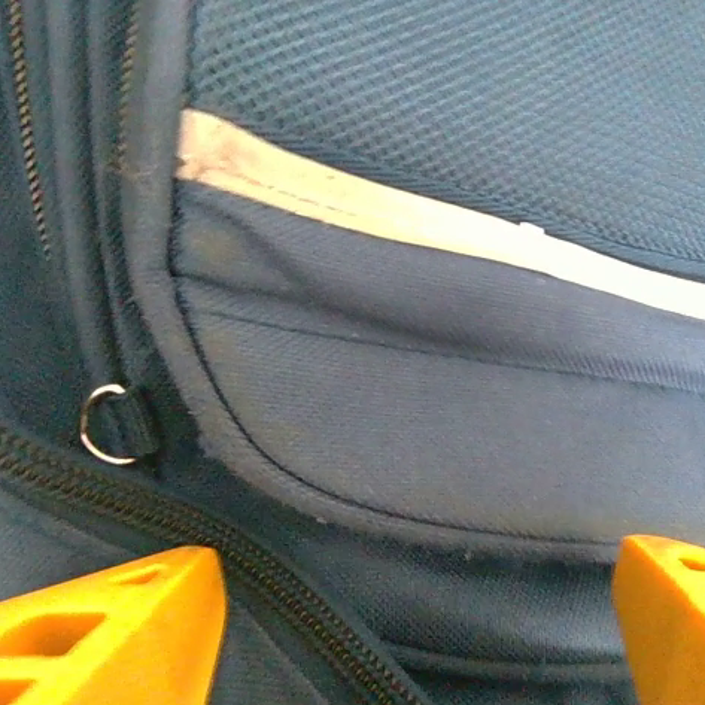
(1) To tow the zipper at (18, 462) further from the centre of the photo, which side of it should the rope be tied to, right or left?
Solution: Left
(2) To place a caption next to the zipper at (18, 462) outside the gap between the zipper at (18, 462) and the gripper, should it sit to the right or left of the zipper at (18, 462)?
Solution: Left
